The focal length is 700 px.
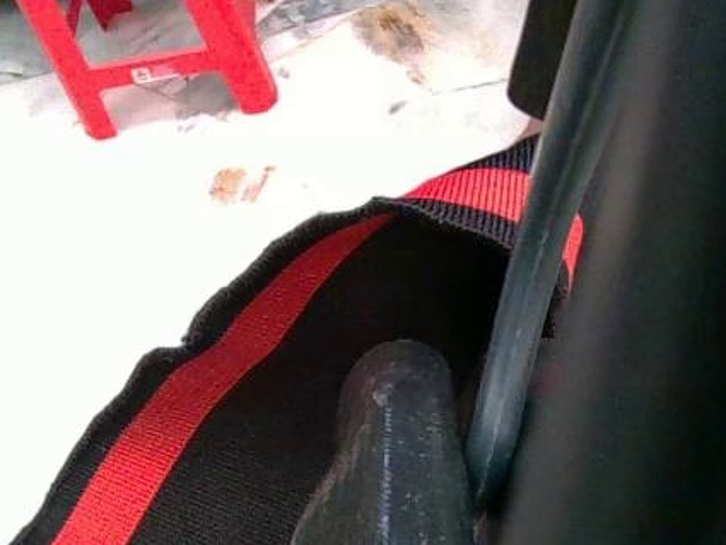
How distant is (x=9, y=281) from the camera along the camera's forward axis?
1037 millimetres

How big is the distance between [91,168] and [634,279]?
1174 millimetres

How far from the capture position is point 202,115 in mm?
1156

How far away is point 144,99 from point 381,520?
1.229 meters

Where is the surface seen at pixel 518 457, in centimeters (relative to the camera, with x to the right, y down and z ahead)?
(1.6, 1.9, 7.0)

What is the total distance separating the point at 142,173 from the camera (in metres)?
1.107

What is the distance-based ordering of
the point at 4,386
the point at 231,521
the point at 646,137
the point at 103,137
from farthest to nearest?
1. the point at 103,137
2. the point at 4,386
3. the point at 231,521
4. the point at 646,137

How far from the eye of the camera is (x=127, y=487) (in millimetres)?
110

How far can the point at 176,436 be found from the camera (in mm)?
112

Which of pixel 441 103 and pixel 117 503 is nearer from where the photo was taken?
pixel 117 503

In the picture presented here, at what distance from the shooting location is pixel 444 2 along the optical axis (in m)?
1.234

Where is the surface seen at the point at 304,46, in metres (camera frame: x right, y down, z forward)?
(-0.099, -0.385, 1.220)

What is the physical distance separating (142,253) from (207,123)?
253mm

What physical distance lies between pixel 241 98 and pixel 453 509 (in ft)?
3.682

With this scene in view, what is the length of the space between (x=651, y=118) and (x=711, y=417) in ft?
0.079

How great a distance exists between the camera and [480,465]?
7.2cm

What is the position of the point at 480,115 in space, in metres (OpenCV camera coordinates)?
(0.183, -0.243, 1.081)

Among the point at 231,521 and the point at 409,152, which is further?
the point at 409,152

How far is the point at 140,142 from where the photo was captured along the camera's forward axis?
3.744ft

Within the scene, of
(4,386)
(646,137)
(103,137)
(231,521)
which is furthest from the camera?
(103,137)

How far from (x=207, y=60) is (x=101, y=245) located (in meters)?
0.318

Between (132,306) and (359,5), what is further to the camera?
(359,5)

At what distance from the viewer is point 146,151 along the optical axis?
1130 millimetres
